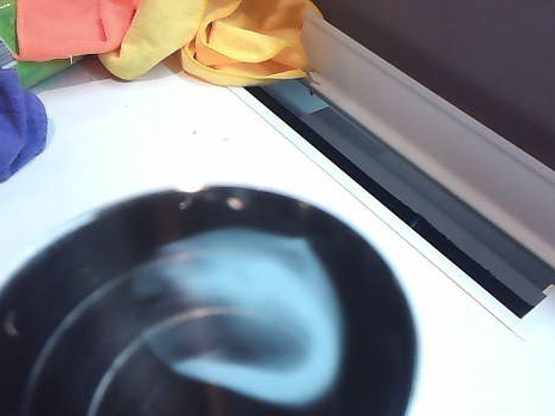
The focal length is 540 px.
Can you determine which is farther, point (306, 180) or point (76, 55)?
point (76, 55)

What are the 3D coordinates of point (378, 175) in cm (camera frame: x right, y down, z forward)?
(9.3, -3.0, 49.9)

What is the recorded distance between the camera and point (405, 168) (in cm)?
51.3

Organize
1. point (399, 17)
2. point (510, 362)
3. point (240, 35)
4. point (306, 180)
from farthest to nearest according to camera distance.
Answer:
point (240, 35) > point (399, 17) > point (306, 180) > point (510, 362)

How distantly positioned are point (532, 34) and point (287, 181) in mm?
229

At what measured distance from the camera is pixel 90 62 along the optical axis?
578 mm

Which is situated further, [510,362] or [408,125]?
[408,125]

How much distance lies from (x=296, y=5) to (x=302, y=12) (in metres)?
0.013

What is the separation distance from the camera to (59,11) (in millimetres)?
527

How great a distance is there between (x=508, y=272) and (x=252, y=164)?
0.234m

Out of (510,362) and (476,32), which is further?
(476,32)

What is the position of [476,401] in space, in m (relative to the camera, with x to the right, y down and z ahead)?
(0.130, 0.126, 0.352)

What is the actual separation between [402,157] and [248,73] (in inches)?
7.14

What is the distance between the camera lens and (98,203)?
44.2 cm

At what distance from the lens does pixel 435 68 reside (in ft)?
1.697

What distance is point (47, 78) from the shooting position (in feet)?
1.809

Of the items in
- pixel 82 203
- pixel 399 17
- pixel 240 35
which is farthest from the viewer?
pixel 240 35

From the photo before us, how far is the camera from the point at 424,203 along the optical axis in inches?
18.88

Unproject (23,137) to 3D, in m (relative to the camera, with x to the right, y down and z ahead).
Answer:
(-0.203, -0.056, 0.445)

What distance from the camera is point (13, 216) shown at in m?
0.424

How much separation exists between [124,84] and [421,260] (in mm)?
341

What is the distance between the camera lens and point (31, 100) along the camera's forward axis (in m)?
0.465

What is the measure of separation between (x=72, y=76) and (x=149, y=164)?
0.513ft
